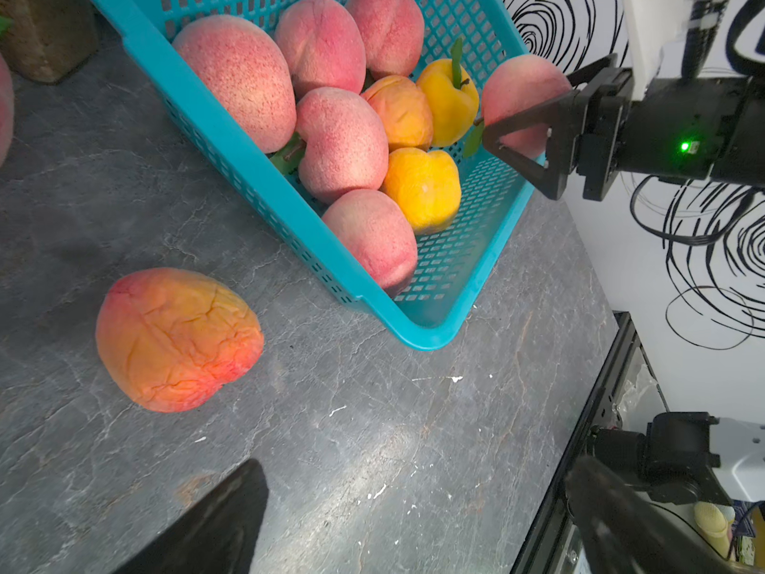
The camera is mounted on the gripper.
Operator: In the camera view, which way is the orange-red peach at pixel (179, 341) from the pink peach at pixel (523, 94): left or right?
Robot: left
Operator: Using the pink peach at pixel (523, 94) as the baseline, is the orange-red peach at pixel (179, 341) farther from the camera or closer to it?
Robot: closer
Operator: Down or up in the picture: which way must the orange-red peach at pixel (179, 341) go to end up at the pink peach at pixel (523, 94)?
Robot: up
